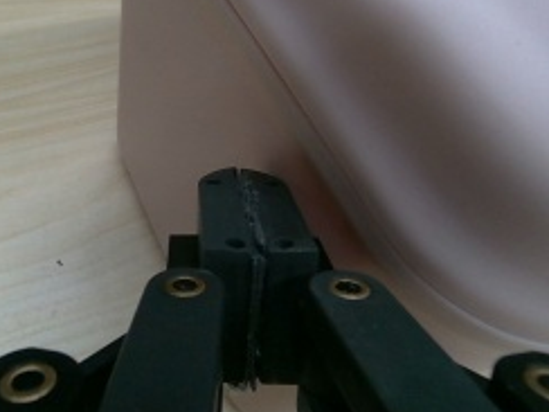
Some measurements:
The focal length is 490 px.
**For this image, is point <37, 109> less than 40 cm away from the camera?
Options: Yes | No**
Yes

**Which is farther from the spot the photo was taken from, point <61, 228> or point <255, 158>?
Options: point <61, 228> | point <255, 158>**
point <61, 228>

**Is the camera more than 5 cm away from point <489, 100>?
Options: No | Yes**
Yes

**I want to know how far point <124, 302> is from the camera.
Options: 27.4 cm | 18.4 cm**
18.4 cm

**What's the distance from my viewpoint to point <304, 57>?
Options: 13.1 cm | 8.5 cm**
8.5 cm

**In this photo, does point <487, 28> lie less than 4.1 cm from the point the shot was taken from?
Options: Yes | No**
No

